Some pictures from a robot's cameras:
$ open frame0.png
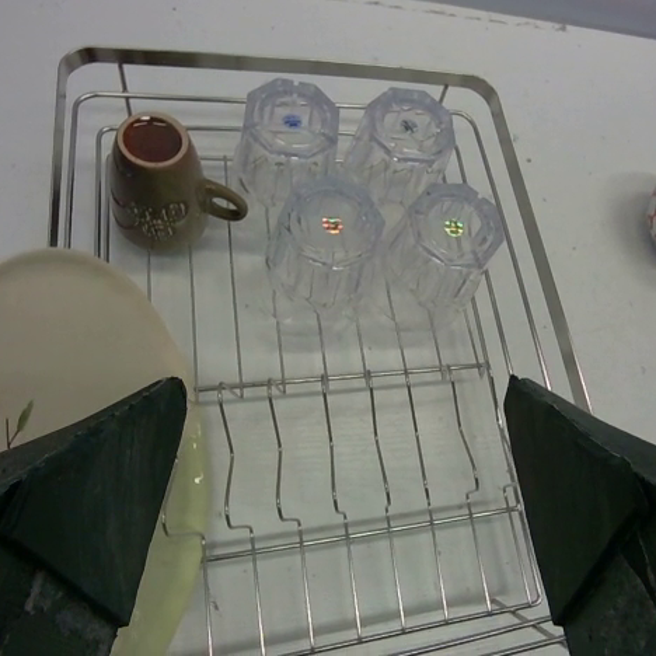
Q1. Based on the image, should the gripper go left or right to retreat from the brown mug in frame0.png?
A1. right

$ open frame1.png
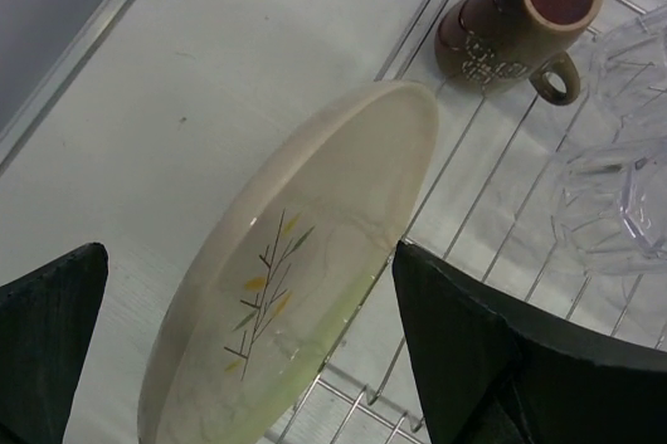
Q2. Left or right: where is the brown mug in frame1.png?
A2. right

